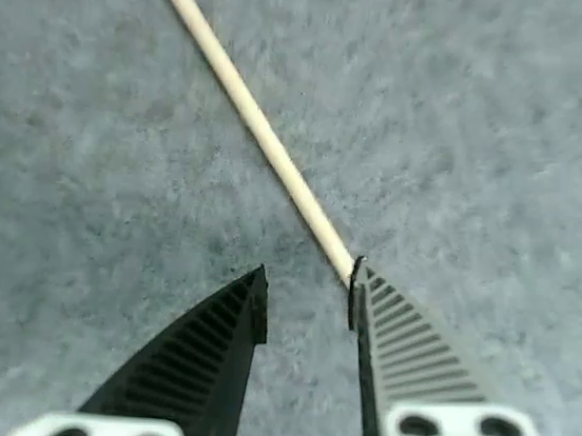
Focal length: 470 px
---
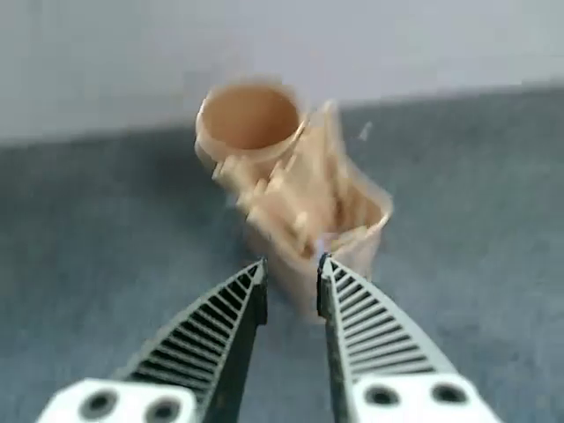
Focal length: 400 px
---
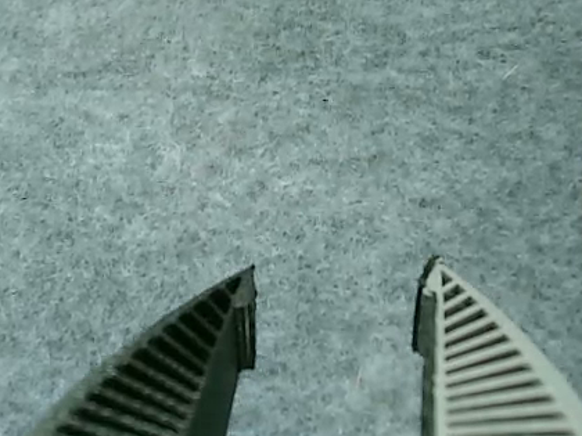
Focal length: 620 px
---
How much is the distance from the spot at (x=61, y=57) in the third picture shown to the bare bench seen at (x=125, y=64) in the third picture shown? A straight line from the spot at (x=61, y=57) in the third picture shown to the bare bench seen at (x=125, y=64) in the third picture shown would be 26 mm long.
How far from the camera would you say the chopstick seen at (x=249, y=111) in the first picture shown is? The distance from the camera to the chopstick seen at (x=249, y=111) in the first picture shown is 145 mm.
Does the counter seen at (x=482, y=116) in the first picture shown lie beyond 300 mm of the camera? No.
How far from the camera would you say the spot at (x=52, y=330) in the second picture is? The spot at (x=52, y=330) in the second picture sits 403 mm from the camera.
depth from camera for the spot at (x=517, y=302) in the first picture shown The z-distance from the camera to the spot at (x=517, y=302) in the first picture shown is 145 mm.
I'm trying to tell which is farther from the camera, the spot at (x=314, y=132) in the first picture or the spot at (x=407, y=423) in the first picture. Comparing the spot at (x=407, y=423) in the first picture and the spot at (x=314, y=132) in the first picture, the more distant object is the spot at (x=314, y=132) in the first picture.
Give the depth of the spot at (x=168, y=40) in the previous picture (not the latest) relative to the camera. The distance from the camera to the spot at (x=168, y=40) in the previous picture (not the latest) is 429 mm.
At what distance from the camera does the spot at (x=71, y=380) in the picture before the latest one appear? Along the camera's viewing axis, the spot at (x=71, y=380) in the picture before the latest one is 374 mm out.
